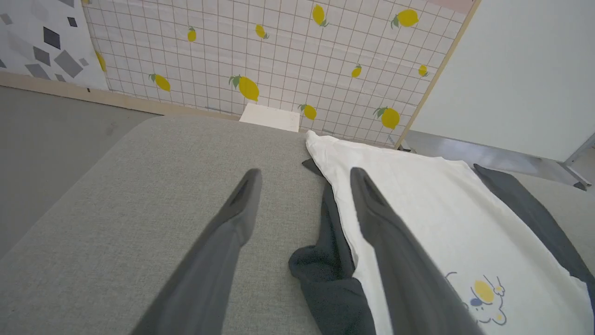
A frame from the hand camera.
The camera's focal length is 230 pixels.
<question>quick q: point (331, 30) farther from cam than point (540, 316)? Yes or no?</question>
<answer>yes</answer>
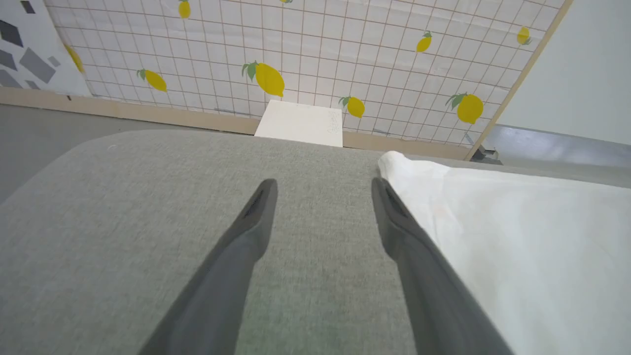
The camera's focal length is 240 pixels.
<question>quick q: point (326, 12) farther from cam than point (565, 294)? Yes or no?</question>
<answer>yes</answer>
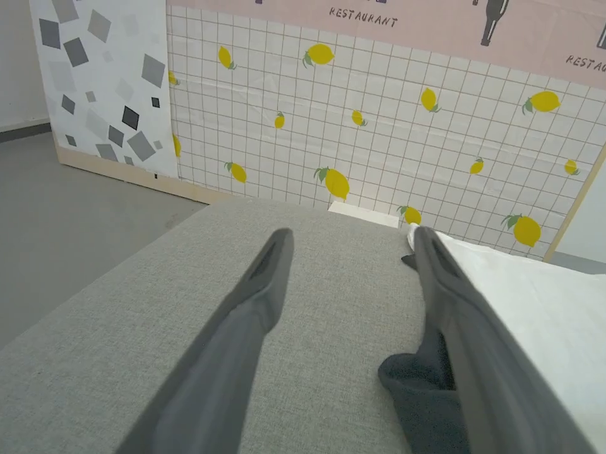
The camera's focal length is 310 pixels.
<question>quick q: point (384, 151) farther from cam than point (96, 192)? Yes or no?</question>
<answer>no</answer>
